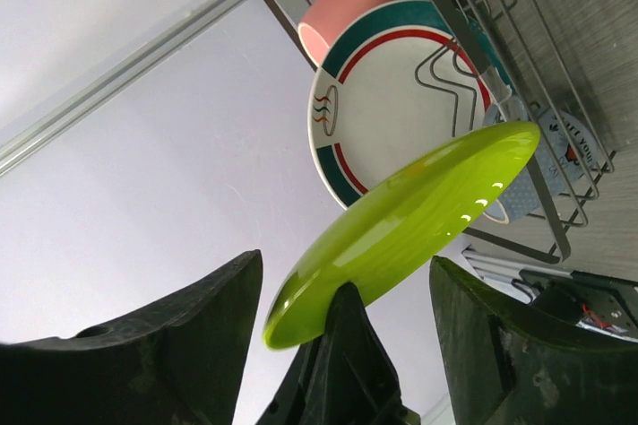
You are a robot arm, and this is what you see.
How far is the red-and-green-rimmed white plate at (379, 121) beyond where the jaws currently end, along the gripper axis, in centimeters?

19.9 cm

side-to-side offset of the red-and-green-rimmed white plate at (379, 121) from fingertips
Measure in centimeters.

Right by 2.7 cm

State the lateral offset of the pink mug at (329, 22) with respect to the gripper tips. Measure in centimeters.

Left by 1.7 cm

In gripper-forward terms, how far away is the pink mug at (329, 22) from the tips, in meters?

0.256 m

